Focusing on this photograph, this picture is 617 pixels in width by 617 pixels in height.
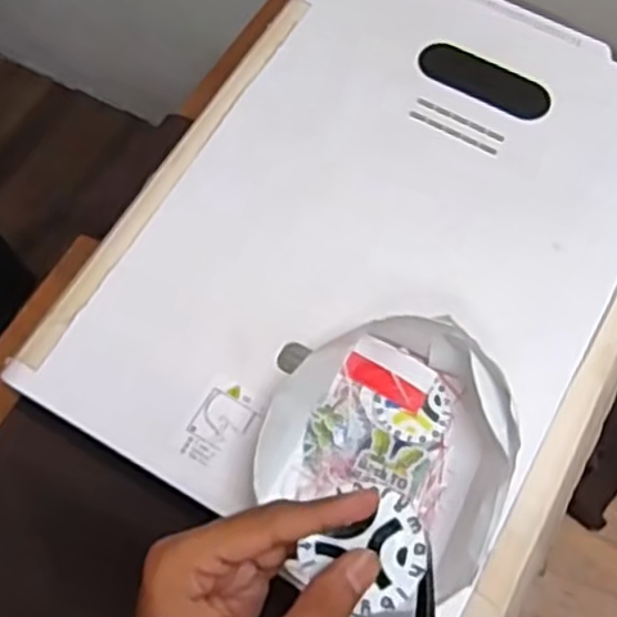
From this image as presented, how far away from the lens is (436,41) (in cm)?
72.6

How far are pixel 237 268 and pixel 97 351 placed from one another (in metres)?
0.123

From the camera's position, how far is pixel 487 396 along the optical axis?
55.8 cm

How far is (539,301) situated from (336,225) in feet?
0.563

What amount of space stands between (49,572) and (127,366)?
0.740 feet

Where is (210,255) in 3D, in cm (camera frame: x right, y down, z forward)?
(-7.8, -4.3, 65.7)

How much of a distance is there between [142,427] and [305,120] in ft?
0.953

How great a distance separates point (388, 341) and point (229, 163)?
0.206 meters

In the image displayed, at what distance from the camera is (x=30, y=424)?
2.366 ft

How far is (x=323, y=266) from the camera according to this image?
2.148 ft

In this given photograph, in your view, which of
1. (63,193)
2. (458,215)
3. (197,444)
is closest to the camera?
(197,444)

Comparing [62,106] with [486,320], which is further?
[62,106]

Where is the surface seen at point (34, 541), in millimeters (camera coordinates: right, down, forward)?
(-233, 197, 729)

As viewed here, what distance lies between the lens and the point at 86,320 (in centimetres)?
63.9

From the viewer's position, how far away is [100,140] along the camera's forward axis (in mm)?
1970

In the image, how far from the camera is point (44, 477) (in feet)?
2.384

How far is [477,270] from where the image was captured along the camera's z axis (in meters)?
0.646

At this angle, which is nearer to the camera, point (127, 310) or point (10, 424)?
point (127, 310)

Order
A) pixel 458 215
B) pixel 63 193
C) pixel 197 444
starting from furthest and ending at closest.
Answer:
pixel 63 193 > pixel 458 215 > pixel 197 444

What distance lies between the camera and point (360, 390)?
60.0cm

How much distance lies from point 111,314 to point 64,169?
1.413 meters

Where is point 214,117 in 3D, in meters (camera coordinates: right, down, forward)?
(-0.083, -0.167, 0.709)

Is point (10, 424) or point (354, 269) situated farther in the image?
point (10, 424)
